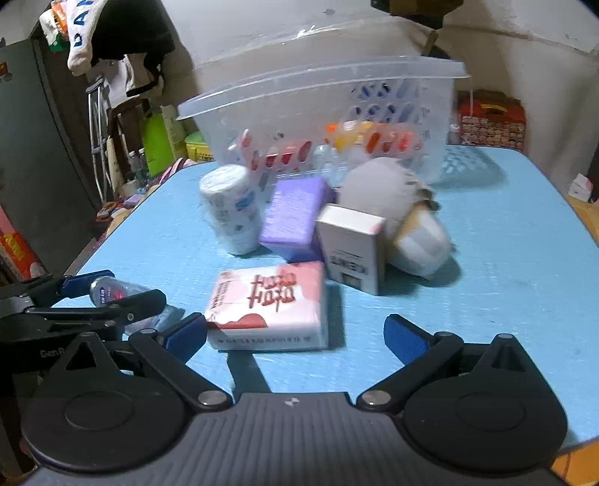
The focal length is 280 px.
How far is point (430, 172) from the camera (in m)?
0.250
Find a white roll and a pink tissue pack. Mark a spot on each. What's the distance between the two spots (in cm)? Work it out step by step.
White roll: pixel (231, 209), depth: about 19.4 cm
Pink tissue pack: pixel (269, 304), depth: about 14.2 cm
Gap in the image plane: about 6.6 cm
Depth gap = 19.4 - 14.2 = 5.2 cm
Straight-line distance = sqrt(gap in the image plane^2 + depth gap^2) = sqrt(6.6^2 + 5.2^2) = 8.4 cm
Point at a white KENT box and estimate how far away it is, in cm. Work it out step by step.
Position in the image: (352, 246)
Edge pixels: (320, 241), (384, 258)
Size in the image = sqrt((384 - 320)^2 + (258 - 241)^2) = 66 px
True size: about 3.8 cm
Distance from the camera = focal length * true size / size in the image = 280 * 3.8 / 66 = 16.1 cm
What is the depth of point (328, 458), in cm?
3.9
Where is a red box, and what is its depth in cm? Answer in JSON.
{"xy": [490, 119], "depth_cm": 69.1}
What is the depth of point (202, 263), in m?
0.236
